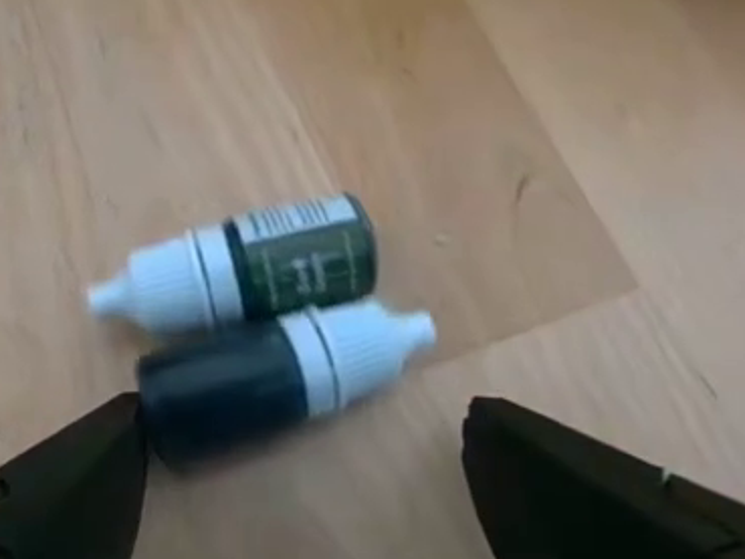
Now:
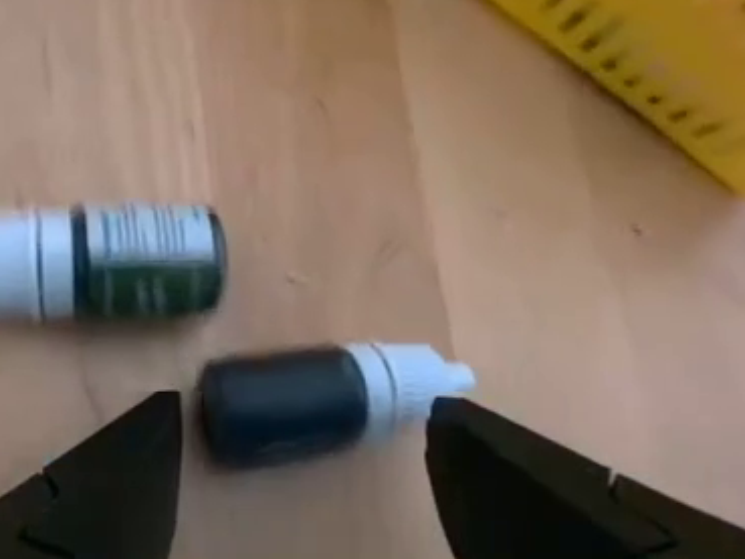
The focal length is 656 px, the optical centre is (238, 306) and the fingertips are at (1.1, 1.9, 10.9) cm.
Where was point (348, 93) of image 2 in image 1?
[430, 52]
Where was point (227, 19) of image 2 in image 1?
[293, 31]
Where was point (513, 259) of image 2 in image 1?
[656, 153]
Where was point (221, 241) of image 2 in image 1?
[369, 225]
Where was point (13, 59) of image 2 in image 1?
[124, 136]
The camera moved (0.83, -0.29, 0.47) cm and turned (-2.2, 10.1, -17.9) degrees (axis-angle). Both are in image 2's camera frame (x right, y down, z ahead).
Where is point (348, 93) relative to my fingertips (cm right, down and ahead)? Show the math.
In image 1: (430, 52)
Lens distortion: small
With the camera's turn undone = (430, 52) rotated by (2.2, -10.1, 17.9) degrees = (382, 87)
Disparity in x = 382 - 348 = 34 px
Pixels from centre = 382 - 238 = 144 px
Depth = (focal length · move right - pixels from centre · move ahead) / disparity = (656 · 0.83 - 144 · 0.47) / 34 = (544.48 - 67.68) / 34 = 476.8 / 34 = 14.0 cm
Right of the camera = (x - centre x) · depth / focal length = (348 - 238) · 14.0 / 656 = 2.3 cm
Down from the camera = (y - centre y) · depth / focal length = (93 - 306) · 14.0 / 656 = -4.5 cm
From the fingertips = (right, down, depth) - fingertips = (2.3, -4.5, 14.0) - (1.1, 1.9, 10.9) = (1.2, -6.4, 3.1) cm
Between the fingers? no
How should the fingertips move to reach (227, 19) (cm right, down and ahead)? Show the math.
In image 1: (293, 31)
Lens distortion: small
With the camera's turn undone = (293, 31) rotated by (2.2, -10.1, 17.9) degrees = (265, 17)
Disparity in x = 265 - 227 = 38 px
Pixels from centre = 265 - 238 = 27 px
Depth = (focal length · move right - pixels from centre · move ahead) / disparity = (656 · 0.83 - 27 · 0.47) / 38 = (544.48 - 12.69) / 38 = 531.79 / 38 = 14.0 cm
Right of the camera = (x - centre x) · depth / focal length = (227 - 238) · 14.0 / 656 = -0.2 cm
Down from the camera = (y - centre y) · depth / focal length = (19 - 306) · 14.0 / 656 = -6.1 cm
From the fingertips = (right, down, depth) - fingertips = (-0.2, -6.1, 14.0) - (1.1, 1.9, 10.9) = (-1.3, -8.0, 3.1) cm
Between the fingers? no
